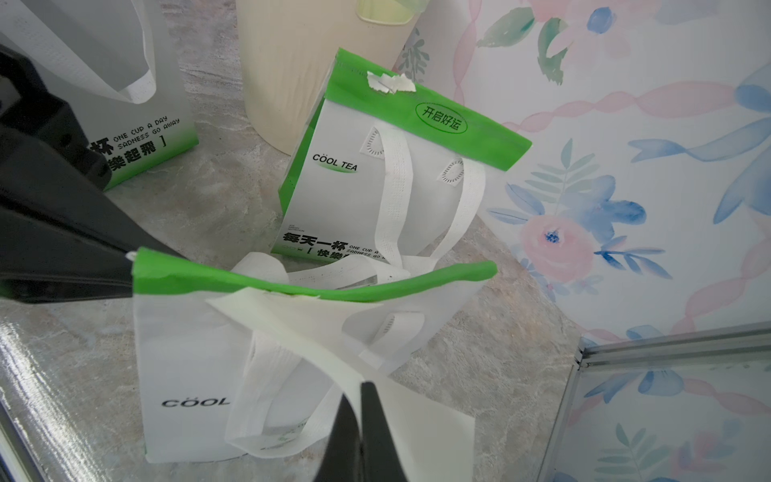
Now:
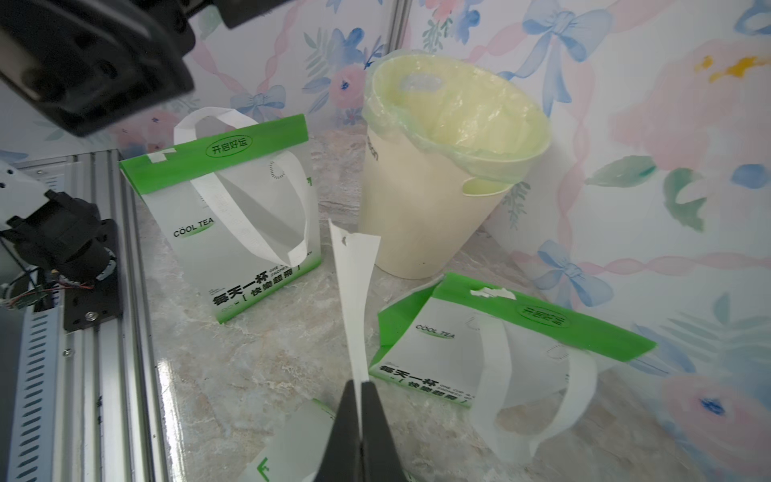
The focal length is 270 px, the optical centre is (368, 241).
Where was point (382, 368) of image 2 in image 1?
[286, 236]
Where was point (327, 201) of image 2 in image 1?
[197, 70]
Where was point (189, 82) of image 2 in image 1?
moved
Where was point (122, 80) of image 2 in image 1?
moved
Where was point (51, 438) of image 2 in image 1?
out of view
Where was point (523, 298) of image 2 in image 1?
[423, 91]
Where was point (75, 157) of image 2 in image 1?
out of view
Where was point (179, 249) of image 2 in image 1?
out of view
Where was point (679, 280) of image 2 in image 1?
[541, 134]
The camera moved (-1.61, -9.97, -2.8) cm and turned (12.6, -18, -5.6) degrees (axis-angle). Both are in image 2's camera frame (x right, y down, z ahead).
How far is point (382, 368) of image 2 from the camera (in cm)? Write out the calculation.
Same point in image 1: (286, 236)
Lens distortion: small, but non-square pixels can throw off triangulation
Depth ~ 38.6 cm
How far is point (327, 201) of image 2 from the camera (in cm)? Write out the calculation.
Same point in image 1: (197, 70)
Lens distortion: small, but non-square pixels can throw off triangulation
Depth ~ 64.5 cm
